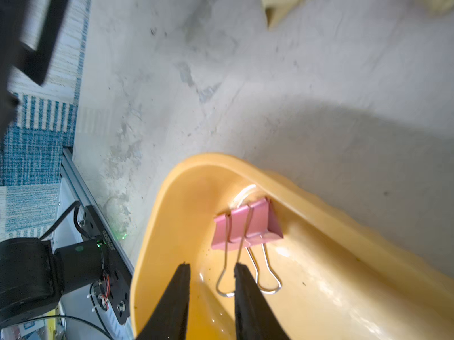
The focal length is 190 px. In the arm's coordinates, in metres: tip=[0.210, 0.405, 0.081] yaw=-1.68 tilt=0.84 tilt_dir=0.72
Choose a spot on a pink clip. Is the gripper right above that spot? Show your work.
Pink clip: at (264, 229)
Spot straight below the gripper: (265, 245)
Error right in the image ≈ 0.009 m
Error up in the image ≈ 0.016 m
Image right, in the arm's axes = (cos(yaw), sin(yaw)) = (cos(-1.68), sin(-1.68)) = (-0.109, -0.994)
Image up, in the arm's axes = (-sin(yaw), cos(yaw)) = (0.994, -0.109)
Move = error right × image right + error up × image up = 0.009 × (-0.109, -0.994) + 0.016 × (0.994, -0.109) = (0.015, -0.011) m
Goal = tip + move = (0.210, 0.405) + (0.015, -0.011) = (0.225, 0.394) m
Length of the move = √(0.015² + (-0.011)²) = 0.019 m
Lined up (within 0.02 m)? 0.019 < 0.02, so yes
